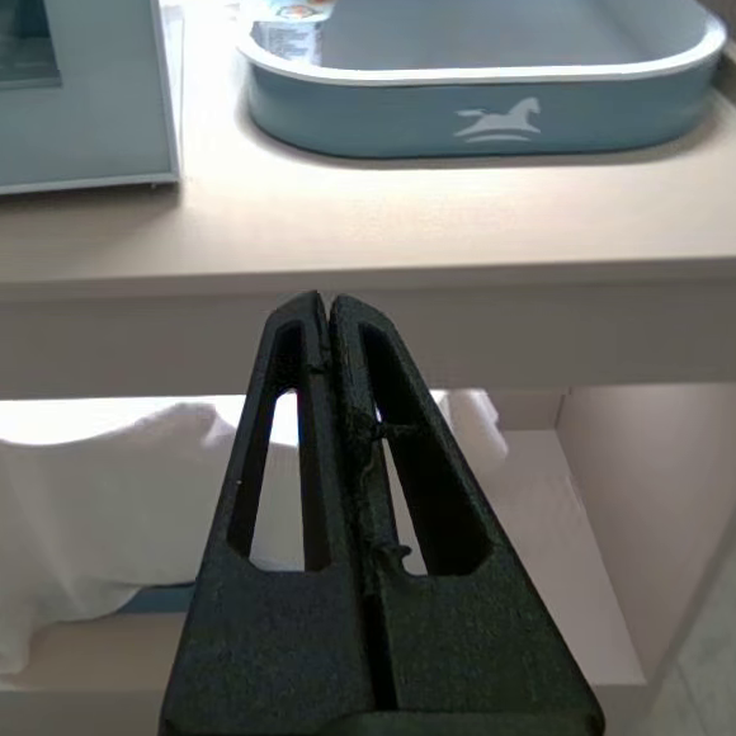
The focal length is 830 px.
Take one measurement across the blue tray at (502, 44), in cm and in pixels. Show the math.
Physical span ≈ 32.9 cm
Opposite edges: (240, 53), (727, 37)
Span in the image = √((727 − 240)² + (53 − 37)²) = 487 px
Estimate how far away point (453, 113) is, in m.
0.55
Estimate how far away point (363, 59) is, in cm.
71.1
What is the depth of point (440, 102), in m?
0.54
